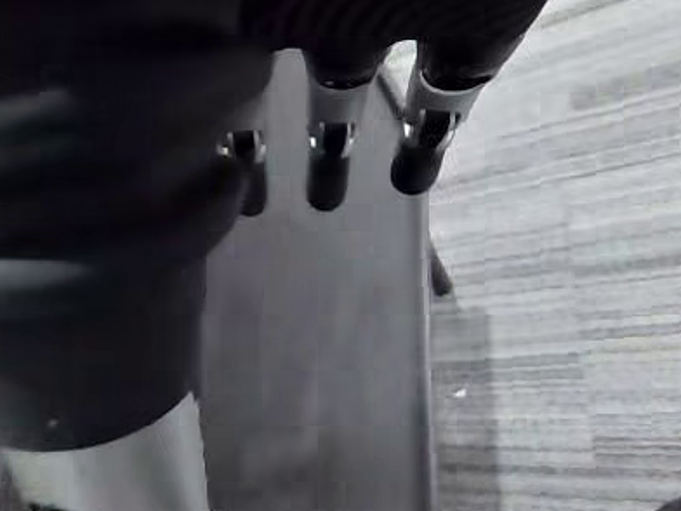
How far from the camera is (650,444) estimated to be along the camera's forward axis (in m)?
0.556

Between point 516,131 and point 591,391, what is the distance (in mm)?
332

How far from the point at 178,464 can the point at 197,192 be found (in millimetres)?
38

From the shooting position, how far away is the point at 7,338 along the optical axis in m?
0.047

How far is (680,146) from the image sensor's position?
650 mm

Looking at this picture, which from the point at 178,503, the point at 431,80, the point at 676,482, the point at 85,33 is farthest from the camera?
the point at 676,482

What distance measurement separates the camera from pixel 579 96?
716 millimetres

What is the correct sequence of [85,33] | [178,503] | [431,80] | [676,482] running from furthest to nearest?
[676,482] → [431,80] → [178,503] → [85,33]

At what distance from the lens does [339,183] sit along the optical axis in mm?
168

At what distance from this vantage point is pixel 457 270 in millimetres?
695

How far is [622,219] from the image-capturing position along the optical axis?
2.109 feet

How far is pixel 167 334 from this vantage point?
5.8cm

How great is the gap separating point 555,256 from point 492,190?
115mm

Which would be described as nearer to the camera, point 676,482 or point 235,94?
point 235,94

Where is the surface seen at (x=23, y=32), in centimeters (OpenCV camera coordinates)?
(-2.4, -1.7, 3.8)

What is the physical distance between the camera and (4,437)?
0.056 meters

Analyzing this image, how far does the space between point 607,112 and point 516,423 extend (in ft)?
1.240

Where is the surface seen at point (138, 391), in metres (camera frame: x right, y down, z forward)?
(-0.023, 0.016, 0.057)

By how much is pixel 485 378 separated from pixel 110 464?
617 mm

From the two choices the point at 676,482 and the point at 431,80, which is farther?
the point at 676,482

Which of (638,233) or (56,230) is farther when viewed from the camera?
(638,233)

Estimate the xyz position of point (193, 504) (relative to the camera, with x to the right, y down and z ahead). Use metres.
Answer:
(-0.021, 0.037, 0.073)

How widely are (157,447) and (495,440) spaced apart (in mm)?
605
